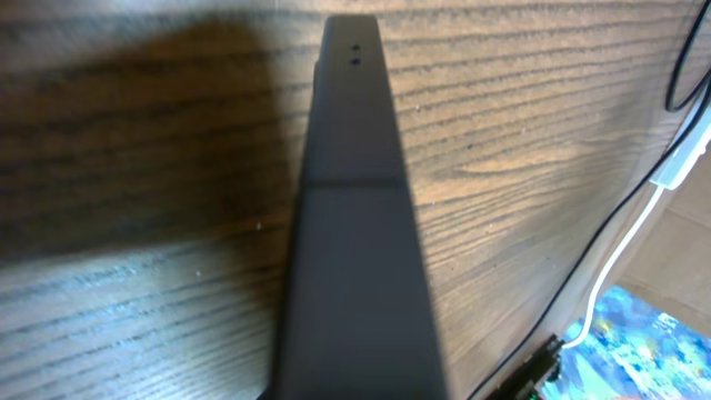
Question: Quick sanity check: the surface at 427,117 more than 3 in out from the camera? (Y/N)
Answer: Y

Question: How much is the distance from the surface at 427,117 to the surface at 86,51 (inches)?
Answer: 3.7 in

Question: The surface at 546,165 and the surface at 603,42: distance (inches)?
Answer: 2.7 in

